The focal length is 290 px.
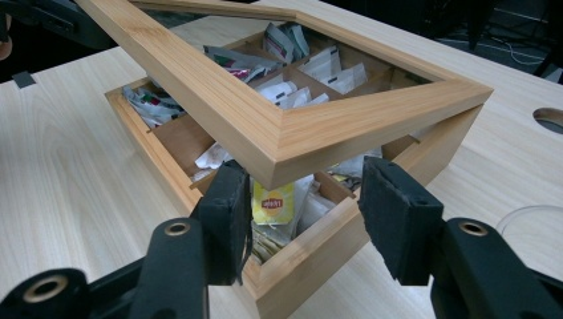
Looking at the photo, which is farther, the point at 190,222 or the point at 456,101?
the point at 456,101

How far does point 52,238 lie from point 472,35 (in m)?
1.85

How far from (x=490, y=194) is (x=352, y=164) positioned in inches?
5.80

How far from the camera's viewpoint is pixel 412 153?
19.3 centimetres

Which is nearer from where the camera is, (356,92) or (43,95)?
(356,92)

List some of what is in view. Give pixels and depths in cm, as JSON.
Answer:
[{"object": "yellow tea bag", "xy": [275, 204], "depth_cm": 18.1}]

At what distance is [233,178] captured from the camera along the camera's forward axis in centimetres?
8.1

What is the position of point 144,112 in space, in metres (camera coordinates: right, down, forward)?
(-0.113, -0.039, 0.237)

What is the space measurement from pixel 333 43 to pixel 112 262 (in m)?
0.29

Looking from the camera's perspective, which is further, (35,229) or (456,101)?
(35,229)

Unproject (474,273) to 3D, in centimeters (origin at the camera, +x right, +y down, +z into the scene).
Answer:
(3.5, 2.1, 5.2)

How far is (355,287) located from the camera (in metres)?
0.21

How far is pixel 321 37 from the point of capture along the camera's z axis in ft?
1.04

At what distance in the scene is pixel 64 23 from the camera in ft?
0.64

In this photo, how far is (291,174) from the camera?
0.08 m

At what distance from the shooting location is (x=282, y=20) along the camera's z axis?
0.34 metres

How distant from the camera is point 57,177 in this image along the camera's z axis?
11.32 inches

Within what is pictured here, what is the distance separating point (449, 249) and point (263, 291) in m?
0.10
